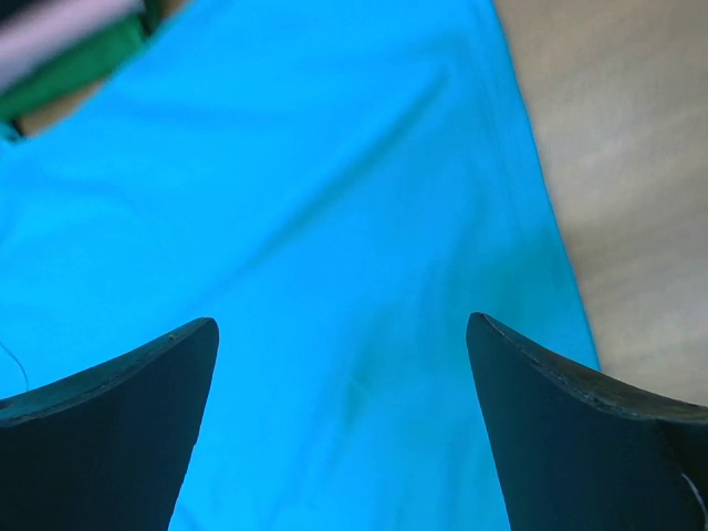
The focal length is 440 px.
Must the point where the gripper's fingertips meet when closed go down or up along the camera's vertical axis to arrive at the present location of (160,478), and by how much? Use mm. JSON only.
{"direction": "down", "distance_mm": 32}

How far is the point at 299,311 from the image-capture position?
0.286 metres

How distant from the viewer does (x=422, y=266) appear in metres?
0.247

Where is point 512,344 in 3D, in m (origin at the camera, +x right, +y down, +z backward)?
(0.039, 0.019, -0.109)

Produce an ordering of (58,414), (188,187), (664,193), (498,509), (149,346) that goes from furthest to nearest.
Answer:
(188,187) → (498,509) → (664,193) → (149,346) → (58,414)

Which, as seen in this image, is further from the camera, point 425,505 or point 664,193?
point 425,505

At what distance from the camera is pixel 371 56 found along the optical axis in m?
0.247

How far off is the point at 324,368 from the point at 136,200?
0.198 meters

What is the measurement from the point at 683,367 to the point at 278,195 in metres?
0.236

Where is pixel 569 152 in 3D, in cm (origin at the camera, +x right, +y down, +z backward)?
(10.3, -5.6, -21.0)

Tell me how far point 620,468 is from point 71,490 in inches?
3.47

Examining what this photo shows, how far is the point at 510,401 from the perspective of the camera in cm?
10.8

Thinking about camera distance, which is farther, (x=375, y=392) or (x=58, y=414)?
(x=375, y=392)

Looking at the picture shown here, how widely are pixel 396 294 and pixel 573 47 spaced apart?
15.2cm

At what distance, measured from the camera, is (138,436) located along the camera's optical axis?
3.78 inches

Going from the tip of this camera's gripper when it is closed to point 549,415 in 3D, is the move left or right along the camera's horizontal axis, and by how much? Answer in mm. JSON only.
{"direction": "right", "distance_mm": 44}

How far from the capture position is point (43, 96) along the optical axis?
343 mm

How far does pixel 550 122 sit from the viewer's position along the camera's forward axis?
21.2 cm

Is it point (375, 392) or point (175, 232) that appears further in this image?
point (175, 232)

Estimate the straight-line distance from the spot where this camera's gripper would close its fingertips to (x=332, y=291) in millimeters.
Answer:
124

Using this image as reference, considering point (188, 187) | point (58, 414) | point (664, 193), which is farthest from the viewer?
point (188, 187)

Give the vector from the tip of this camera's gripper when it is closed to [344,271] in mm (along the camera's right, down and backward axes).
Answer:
(-2, -17, -118)

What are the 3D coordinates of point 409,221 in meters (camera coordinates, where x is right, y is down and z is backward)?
(0.030, -0.026, -0.248)

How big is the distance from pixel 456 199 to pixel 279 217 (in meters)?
0.114

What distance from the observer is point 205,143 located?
0.303m

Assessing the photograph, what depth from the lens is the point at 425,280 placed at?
0.811ft

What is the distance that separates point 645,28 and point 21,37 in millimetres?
353
